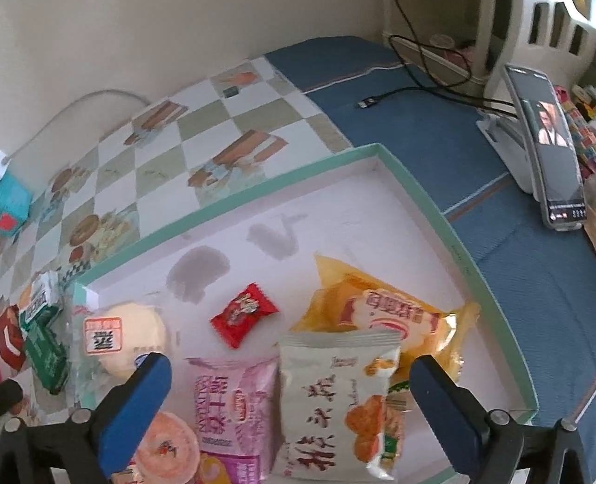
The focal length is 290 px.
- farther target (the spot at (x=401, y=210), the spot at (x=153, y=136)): the spot at (x=153, y=136)
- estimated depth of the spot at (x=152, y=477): 11 cm
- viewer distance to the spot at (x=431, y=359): 9 cm
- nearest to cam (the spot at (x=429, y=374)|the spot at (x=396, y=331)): the spot at (x=429, y=374)
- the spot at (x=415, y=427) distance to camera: 14 cm
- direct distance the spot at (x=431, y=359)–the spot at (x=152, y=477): 17 cm
